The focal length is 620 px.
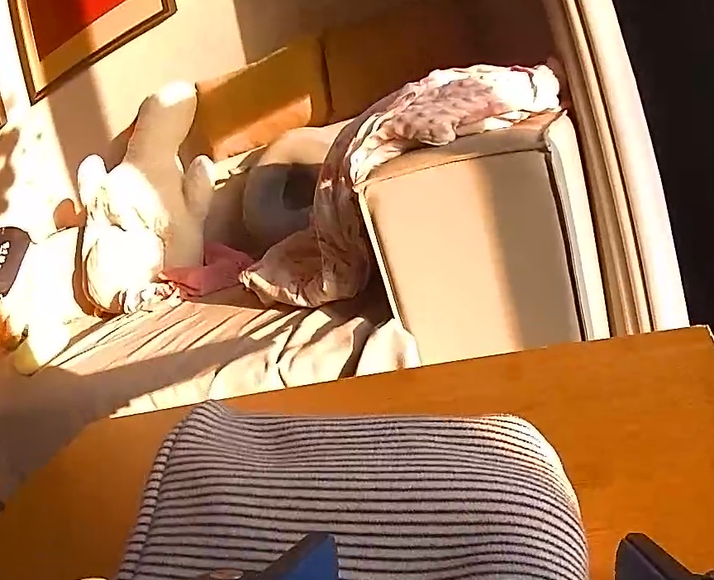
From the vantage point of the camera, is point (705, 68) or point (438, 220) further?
point (705, 68)

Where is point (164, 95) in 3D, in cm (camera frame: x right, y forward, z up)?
(-53.0, 156.5, 53.4)

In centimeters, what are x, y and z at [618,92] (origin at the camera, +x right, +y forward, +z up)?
(41.8, 93.6, 34.7)

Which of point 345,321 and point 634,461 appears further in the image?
point 345,321

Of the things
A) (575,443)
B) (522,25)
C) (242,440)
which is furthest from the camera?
(522,25)

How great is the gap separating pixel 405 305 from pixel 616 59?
0.573m

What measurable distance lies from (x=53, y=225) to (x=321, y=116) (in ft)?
4.074

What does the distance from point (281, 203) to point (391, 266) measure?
0.689 m

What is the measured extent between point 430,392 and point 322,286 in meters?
0.505

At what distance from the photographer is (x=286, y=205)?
1.400 meters

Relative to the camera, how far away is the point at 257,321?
40.09 inches

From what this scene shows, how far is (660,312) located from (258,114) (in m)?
1.097

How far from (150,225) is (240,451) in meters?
1.378

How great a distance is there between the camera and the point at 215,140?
5.277ft

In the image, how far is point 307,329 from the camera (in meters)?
0.902

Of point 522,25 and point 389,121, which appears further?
point 522,25

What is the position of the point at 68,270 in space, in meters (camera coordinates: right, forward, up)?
(-0.931, 1.835, 0.095)

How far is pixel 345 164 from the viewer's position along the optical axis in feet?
2.704

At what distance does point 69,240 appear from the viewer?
1860 mm

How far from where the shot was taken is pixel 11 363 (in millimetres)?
1505

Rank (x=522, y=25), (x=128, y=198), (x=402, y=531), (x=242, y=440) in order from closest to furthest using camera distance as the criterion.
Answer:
(x=402, y=531) → (x=242, y=440) → (x=522, y=25) → (x=128, y=198)

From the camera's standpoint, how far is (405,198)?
736mm

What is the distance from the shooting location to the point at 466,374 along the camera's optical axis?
43.1cm
